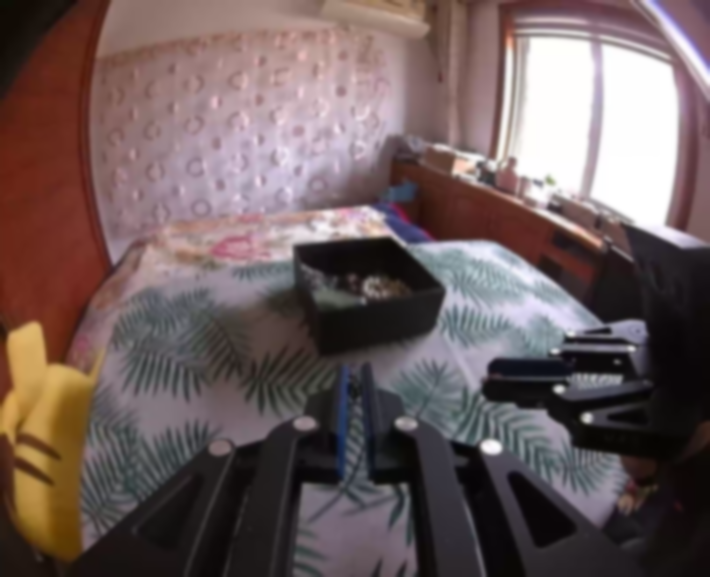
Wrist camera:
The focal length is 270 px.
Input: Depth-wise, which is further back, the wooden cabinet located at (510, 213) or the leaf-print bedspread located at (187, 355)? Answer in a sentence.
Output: Seen from the camera, of the wooden cabinet located at (510, 213) and the leaf-print bedspread located at (187, 355) the further one is the wooden cabinet.
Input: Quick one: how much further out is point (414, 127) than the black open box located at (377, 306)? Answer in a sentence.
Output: The difference in camera distance, point (414, 127) minus the black open box located at (377, 306), is 177.8 centimetres.
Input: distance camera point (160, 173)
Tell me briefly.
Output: Point (160, 173) has a depth from the camera of 144.2 centimetres.
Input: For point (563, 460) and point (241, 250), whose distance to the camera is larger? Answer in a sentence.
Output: In terms of distance to the camera, between point (563, 460) and point (241, 250) the larger belongs to point (241, 250).
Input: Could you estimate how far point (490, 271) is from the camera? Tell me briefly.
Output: Point (490, 271) lies at roughly 41.4 centimetres from the camera.
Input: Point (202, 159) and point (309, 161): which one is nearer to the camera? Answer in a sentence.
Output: In the depth comparison of point (202, 159) and point (309, 161), the closer one is point (202, 159).
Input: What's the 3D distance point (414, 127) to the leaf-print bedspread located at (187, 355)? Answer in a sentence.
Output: The actual distance between point (414, 127) and the leaf-print bedspread located at (187, 355) is close to 249.3 centimetres.
